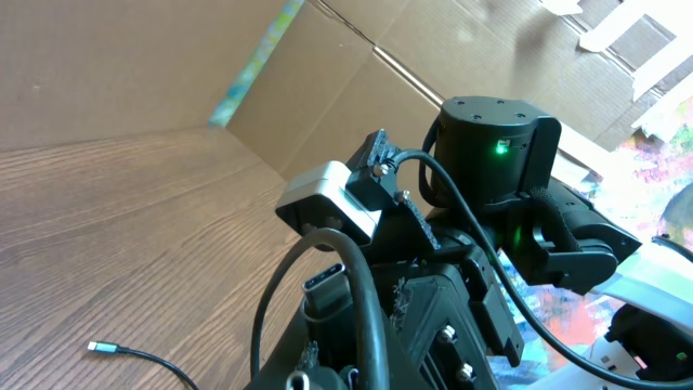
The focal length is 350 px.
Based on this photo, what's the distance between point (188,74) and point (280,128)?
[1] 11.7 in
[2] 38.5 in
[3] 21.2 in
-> 1
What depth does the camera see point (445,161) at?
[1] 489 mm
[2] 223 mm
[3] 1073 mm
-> 2
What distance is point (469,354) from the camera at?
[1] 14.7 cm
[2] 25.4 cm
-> 1
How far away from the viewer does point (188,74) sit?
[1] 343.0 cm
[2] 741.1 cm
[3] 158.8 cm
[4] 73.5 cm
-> 4
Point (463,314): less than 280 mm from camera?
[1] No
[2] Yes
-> 2
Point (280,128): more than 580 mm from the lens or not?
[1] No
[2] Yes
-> 2
